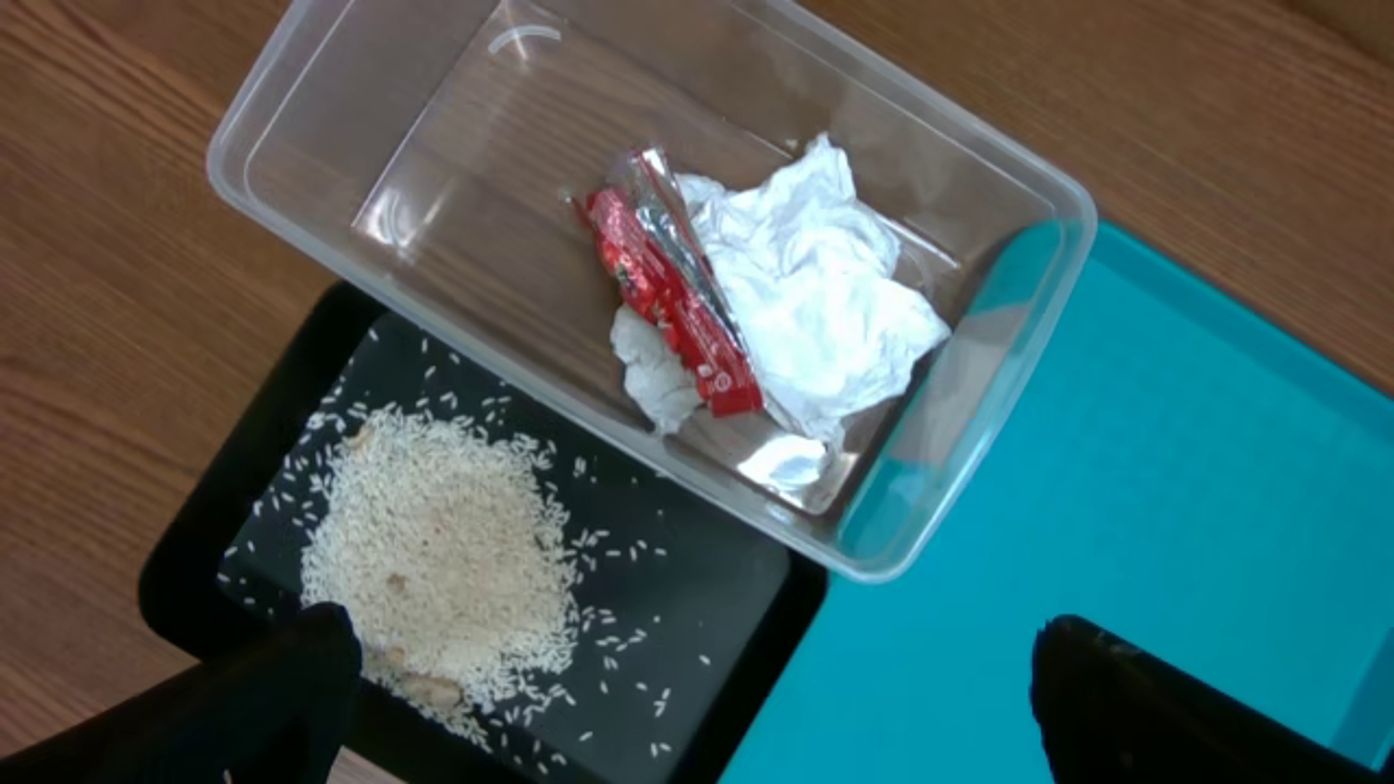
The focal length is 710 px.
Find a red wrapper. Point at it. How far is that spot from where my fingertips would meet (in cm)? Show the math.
Where the fingertips would meet: pixel (693, 644), depth ≈ 9.5 cm
Red wrapper: pixel (632, 210), depth ≈ 32.4 cm
Forward = object depth − fingertip depth = 32.4 − 9.5 = 22.9 cm
Right of the fingertips ≈ -3.0 cm
Down from the fingertips ≈ -11.8 cm
Straight-line distance = √(forward² + right² + down²) = √(22.9² + (-3.0)² + (-11.8)²) = 25.9 cm
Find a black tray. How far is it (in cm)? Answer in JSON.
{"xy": [732, 591], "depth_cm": 36.3}
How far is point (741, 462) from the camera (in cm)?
36.3
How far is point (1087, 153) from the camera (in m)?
0.395
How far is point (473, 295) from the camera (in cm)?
36.7
